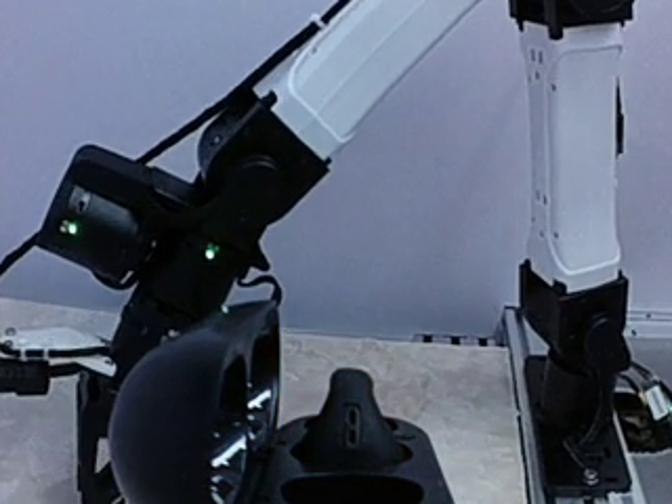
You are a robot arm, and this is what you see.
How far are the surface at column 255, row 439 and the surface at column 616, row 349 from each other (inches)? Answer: 20.3 inches
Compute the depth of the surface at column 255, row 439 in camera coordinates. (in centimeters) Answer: 9.1 centimeters
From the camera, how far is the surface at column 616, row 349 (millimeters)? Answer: 549 millimeters
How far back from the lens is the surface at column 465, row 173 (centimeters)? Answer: 77.0 centimeters
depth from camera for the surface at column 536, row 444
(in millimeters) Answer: 586 millimeters
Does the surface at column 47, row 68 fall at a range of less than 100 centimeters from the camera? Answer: yes
